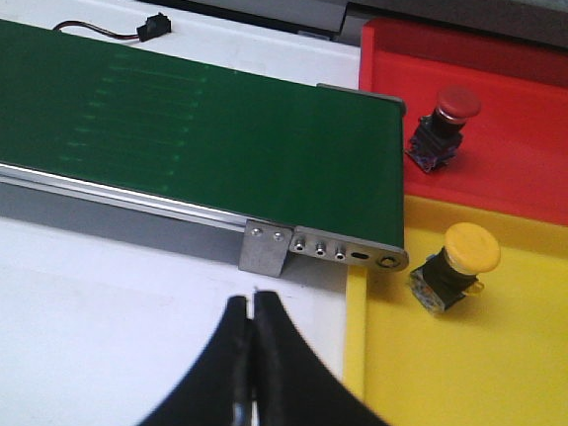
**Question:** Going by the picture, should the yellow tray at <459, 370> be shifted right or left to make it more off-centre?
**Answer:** right

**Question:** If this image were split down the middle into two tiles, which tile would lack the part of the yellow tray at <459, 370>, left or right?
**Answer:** left

